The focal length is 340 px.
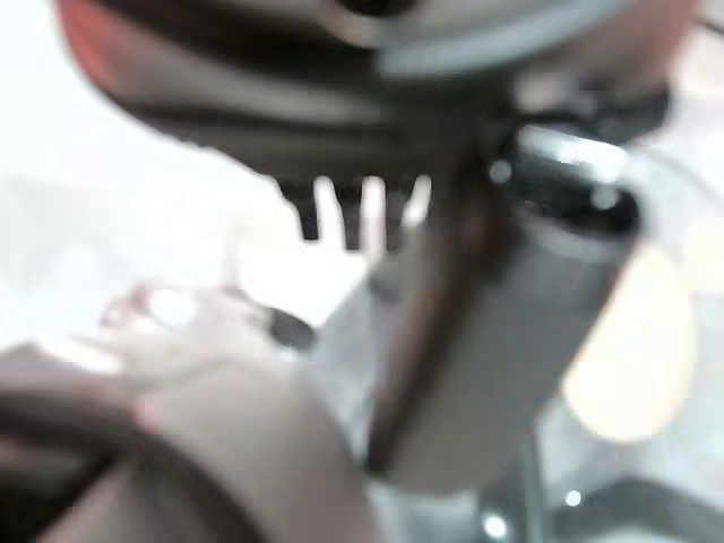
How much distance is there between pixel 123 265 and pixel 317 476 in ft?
1.784

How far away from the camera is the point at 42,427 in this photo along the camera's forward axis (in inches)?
2.56

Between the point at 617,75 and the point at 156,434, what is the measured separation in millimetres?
78

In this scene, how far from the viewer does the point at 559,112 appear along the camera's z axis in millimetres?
49

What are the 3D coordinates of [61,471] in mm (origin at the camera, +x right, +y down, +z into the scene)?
(-63, 37, 67)

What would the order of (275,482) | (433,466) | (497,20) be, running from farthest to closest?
(433,466), (275,482), (497,20)

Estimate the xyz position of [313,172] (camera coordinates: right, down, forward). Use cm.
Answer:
(-1.2, -2.1, 6.5)

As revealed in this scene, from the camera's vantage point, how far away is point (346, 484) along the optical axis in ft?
0.253

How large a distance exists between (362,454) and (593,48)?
9.7 cm

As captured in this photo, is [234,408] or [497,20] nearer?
[497,20]

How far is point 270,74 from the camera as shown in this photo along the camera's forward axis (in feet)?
0.145

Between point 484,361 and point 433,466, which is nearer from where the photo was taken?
point 484,361

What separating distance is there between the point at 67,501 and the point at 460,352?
0.270 ft

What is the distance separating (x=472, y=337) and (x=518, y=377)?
0.013 meters

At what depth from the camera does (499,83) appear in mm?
44

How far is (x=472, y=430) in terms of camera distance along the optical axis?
2.93 inches

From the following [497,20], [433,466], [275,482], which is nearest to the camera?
[497,20]

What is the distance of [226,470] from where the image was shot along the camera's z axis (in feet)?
0.173

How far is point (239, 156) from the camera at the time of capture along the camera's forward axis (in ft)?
0.206

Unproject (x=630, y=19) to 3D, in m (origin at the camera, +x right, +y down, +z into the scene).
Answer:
(0.029, -0.030, 0.039)

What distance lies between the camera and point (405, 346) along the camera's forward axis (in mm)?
71

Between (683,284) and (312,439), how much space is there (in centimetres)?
32.0

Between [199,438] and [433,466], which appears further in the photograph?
[433,466]
